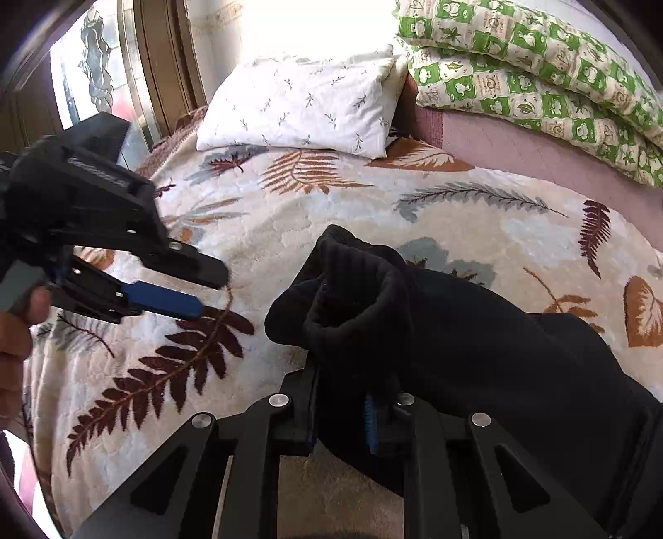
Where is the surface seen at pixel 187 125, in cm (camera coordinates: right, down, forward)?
(-39.2, -41.5, 48.1)

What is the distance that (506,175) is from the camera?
0.311 m

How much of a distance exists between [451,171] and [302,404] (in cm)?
35.4

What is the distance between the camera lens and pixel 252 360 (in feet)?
0.479

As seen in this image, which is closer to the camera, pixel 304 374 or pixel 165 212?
pixel 304 374

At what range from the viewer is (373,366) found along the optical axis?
0.089m

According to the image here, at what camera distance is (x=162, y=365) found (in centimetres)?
14.0

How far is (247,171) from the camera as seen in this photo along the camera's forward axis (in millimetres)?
351

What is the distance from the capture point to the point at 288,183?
302mm

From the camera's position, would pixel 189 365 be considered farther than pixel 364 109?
No

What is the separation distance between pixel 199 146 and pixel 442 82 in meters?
0.467

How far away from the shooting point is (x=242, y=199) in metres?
0.288

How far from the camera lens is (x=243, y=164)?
0.371 m

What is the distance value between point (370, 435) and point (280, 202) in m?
0.252

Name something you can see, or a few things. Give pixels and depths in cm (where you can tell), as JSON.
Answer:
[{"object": "white sprigged pillow", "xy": [298, 104], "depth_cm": 31.3}, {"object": "pink sheet", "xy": [518, 141], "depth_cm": 27.8}, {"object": "black pants", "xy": [456, 332]}, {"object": "leaf-patterned blanket", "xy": [332, 207], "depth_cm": 25.6}]

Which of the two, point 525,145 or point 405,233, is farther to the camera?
point 525,145

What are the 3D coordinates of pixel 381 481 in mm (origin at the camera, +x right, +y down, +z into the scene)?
(21, 93, 94)

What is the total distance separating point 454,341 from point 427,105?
369 mm
